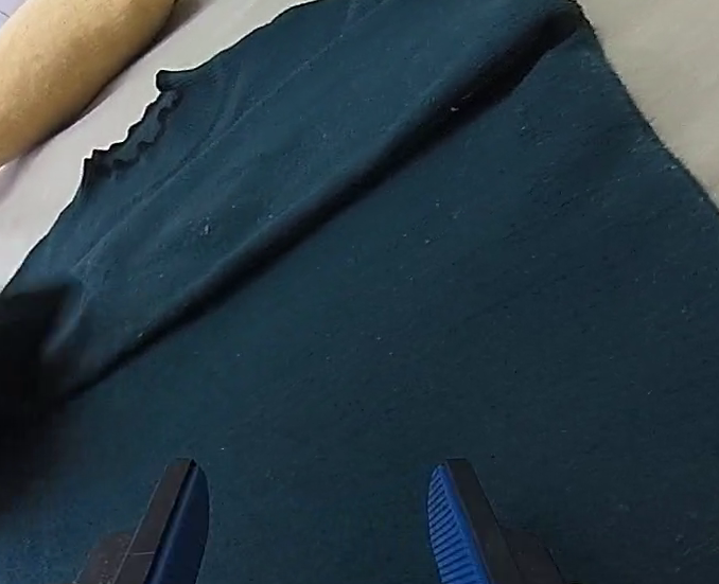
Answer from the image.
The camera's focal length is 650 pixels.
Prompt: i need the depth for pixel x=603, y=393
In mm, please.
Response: about 153 mm

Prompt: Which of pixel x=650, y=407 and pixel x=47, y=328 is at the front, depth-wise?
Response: pixel x=650, y=407

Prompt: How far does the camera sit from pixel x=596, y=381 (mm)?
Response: about 156 mm

